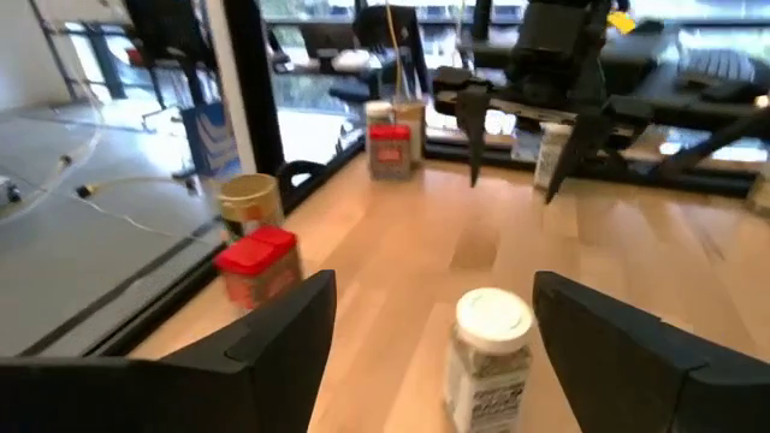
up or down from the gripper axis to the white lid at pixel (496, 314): Down
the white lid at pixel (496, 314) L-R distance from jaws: Right: 5.4 cm
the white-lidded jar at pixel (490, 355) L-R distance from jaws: Right: 4.8 cm
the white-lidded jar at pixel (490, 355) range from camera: 22.5 cm
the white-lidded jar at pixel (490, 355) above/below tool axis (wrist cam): Down: 9.5 cm
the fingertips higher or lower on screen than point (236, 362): Higher
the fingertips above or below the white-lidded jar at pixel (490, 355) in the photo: Above
